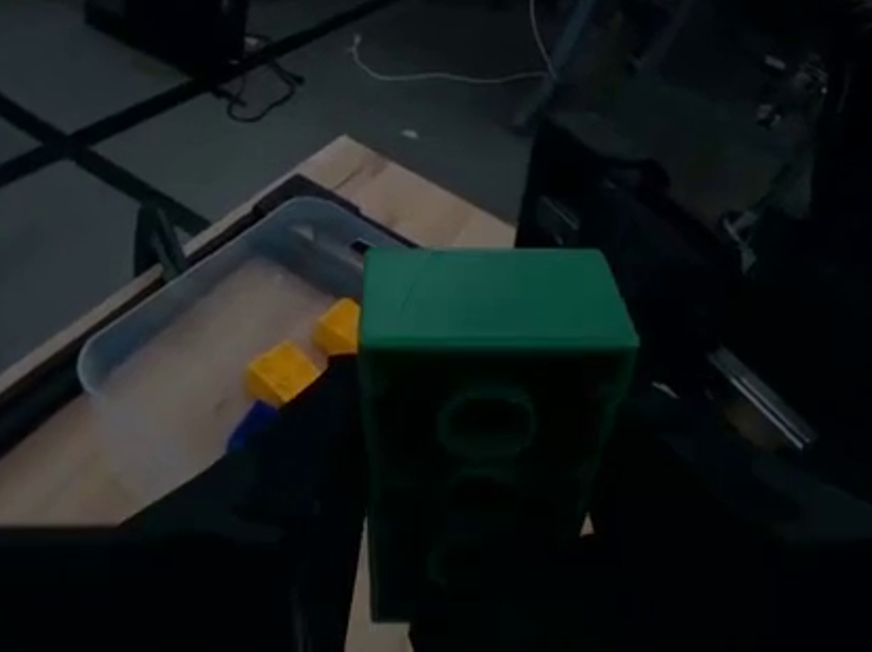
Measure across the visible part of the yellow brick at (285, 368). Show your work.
Physical size ~ 3.9 cm
Edge pixels: (254, 395), (304, 353)
Size in the image = sqrt((304 - 254)**2 + (395 - 353)**2) = 65 px
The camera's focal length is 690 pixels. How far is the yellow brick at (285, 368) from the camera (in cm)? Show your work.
Distance = focal length * physical size / size in the image = 690 * 3.9 / 65 = 41.4 cm
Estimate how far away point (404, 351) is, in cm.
7.7
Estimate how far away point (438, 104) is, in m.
2.495
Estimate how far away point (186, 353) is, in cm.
42.3
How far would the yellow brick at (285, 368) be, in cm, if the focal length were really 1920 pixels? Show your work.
Distance = focal length * physical size / size in the image = 1920 * 3.9 / 65 = 115.2 cm
